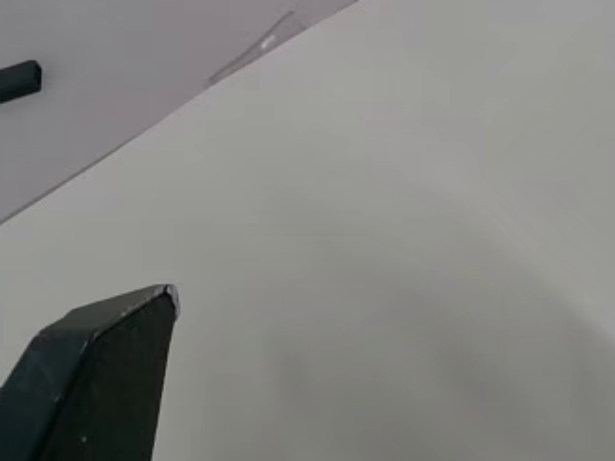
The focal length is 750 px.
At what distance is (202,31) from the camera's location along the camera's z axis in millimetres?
281

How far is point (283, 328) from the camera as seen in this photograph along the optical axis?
0.19 m

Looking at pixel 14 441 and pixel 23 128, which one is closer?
pixel 14 441

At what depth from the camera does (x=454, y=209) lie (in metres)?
0.20

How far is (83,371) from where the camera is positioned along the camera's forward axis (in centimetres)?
7.2

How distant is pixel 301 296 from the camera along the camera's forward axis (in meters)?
0.20

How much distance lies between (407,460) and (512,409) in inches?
1.05

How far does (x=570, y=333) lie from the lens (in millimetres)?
170

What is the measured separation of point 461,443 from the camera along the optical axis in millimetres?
163

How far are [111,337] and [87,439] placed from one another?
1.2 cm

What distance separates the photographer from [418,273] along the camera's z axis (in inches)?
7.59

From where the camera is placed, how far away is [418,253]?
197 millimetres

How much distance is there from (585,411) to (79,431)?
0.401 feet

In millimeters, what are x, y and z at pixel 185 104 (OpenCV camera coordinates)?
(-41, -43, 259)

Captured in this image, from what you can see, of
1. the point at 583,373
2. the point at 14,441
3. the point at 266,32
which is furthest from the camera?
the point at 266,32

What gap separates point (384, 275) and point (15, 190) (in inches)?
5.30

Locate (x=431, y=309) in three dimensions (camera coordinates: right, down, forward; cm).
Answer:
(3.1, 2.0, 18.5)

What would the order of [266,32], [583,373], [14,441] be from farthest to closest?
[266,32] → [583,373] → [14,441]

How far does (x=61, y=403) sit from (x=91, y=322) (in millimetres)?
15

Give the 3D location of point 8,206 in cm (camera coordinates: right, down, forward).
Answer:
(-9.8, -0.8, 25.3)

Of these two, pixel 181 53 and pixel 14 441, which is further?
pixel 181 53

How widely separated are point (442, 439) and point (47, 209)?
15.0cm
